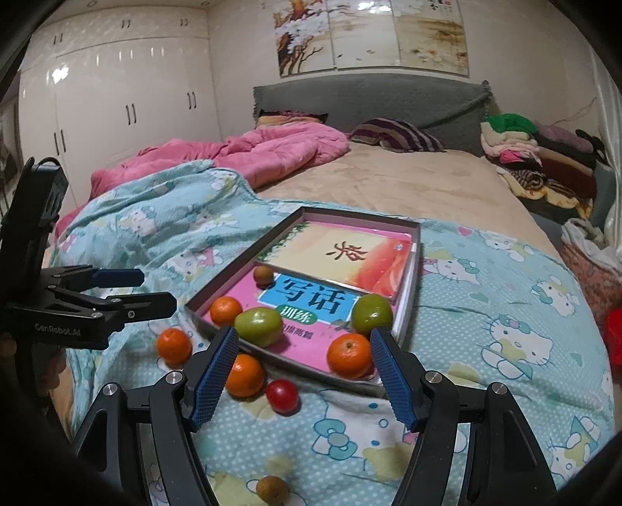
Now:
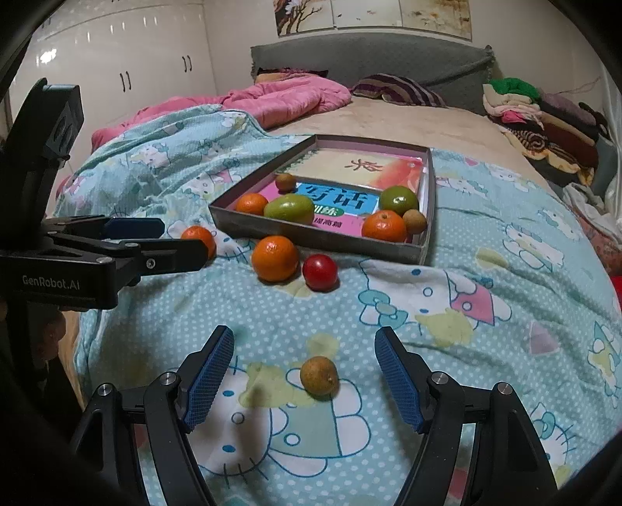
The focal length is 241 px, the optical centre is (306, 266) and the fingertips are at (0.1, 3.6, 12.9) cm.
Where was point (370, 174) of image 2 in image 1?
[352, 265]
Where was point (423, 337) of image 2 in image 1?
[365, 472]
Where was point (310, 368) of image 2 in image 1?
[263, 487]
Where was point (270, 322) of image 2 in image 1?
[234, 441]
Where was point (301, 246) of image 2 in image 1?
[268, 364]
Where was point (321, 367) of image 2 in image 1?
[271, 487]
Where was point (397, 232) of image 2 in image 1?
[360, 363]
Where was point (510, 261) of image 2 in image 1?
[485, 376]
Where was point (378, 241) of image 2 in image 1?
[337, 377]
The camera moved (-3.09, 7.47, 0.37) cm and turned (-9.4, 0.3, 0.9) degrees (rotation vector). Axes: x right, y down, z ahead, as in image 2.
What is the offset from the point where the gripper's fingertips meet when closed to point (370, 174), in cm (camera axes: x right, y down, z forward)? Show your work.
Match in image 1: (352, 265)
Lens distortion: too large to triangulate
Depth ≈ 31.2 cm
Right of the camera ≈ 8.9 cm
Down from the camera ≈ -13.0 cm
From the fingertips = (right, down, depth) - fingertips = (8.9, -13.0, 31.2) - (0.1, 3.6, 12.9) = (8.8, -16.6, 18.3) cm
Between the fingers? no
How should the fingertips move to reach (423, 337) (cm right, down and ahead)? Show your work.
Match in image 1: (365, 472)
Lens distortion: too large to triangulate
Depth ≈ 13.6 cm
Right of the camera ≈ 7.4 cm
Down from the camera ≈ 4.5 cm
From the fingertips = (right, down, depth) - fingertips = (7.4, 4.5, 13.6) - (0.1, 3.6, 12.9) = (7.3, 0.9, 0.7) cm
Between the fingers? no
